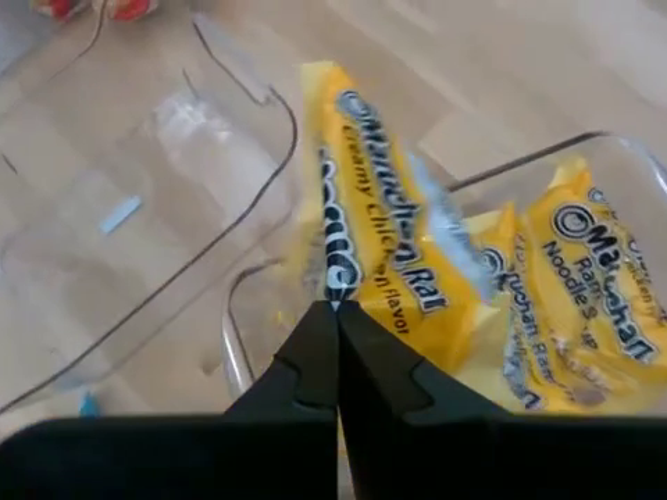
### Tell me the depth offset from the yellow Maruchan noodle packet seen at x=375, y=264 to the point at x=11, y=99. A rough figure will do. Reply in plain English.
The point at x=11, y=99 sits 27 cm further back.

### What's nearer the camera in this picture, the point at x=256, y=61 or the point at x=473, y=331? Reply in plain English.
The point at x=473, y=331, by the look of it.

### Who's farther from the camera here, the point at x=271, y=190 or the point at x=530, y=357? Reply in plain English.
That would be the point at x=271, y=190.

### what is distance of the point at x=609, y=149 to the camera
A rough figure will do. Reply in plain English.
About 35 cm from the camera.

